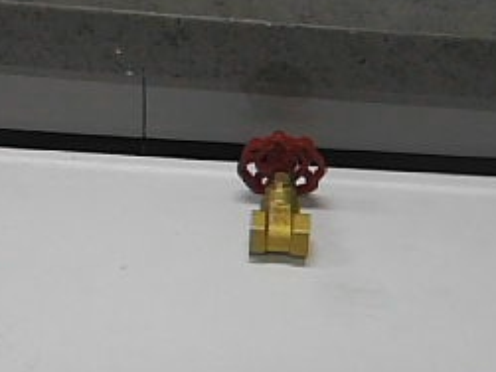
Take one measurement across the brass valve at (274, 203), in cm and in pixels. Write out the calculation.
Real size: about 7.4 cm
Endpoints: (263, 256), (289, 136)
Size in pixels = sqrt((289 - 263)^2 + (256 - 136)^2) = 123 px
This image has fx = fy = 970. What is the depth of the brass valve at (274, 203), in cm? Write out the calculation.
Distance from the camera = focal length * real size / size in pixels = 970 * 7.4 / 123 = 58.4 cm
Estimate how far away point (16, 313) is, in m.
0.50
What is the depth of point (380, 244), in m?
0.57
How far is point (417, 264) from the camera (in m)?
0.56
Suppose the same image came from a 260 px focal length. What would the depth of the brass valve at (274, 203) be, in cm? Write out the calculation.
Distance from the camera = focal length * real size / size in pixels = 260 * 7.4 / 123 = 15.6 cm
